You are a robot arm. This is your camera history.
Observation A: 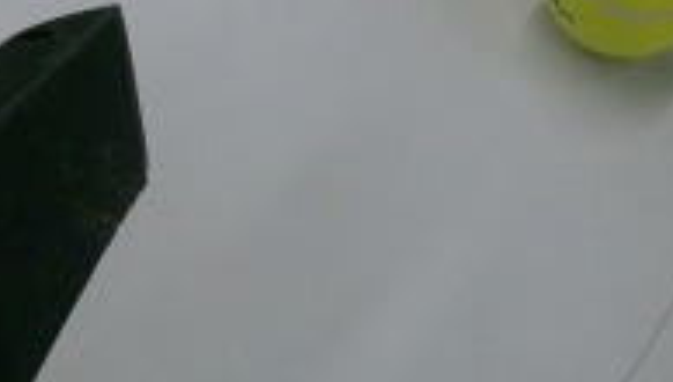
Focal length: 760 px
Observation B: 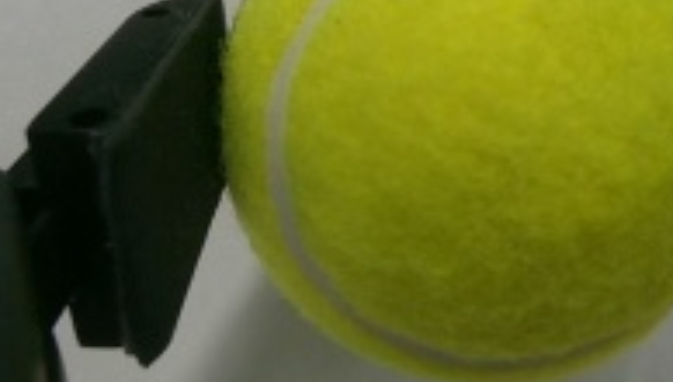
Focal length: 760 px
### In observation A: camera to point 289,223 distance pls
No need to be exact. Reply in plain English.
Around 25 centimeters.

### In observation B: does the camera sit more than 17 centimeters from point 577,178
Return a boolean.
false

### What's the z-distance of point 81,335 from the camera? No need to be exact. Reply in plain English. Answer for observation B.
9 centimeters, roughly.

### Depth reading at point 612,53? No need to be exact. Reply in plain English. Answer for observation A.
Maybe 28 centimeters.

